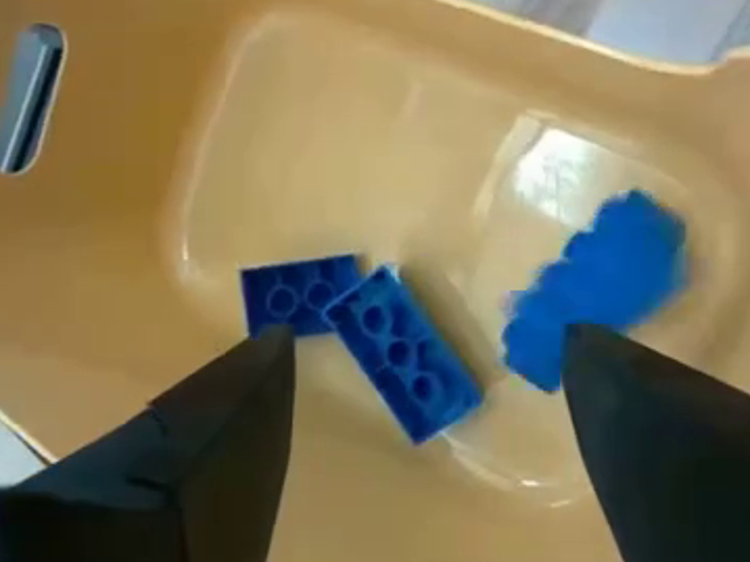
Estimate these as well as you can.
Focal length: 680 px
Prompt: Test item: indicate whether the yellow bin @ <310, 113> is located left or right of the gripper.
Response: left

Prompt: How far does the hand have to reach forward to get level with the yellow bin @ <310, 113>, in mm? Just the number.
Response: 210

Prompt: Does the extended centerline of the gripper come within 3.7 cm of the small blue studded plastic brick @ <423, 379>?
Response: No

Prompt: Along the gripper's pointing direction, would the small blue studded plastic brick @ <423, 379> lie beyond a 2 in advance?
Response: Yes

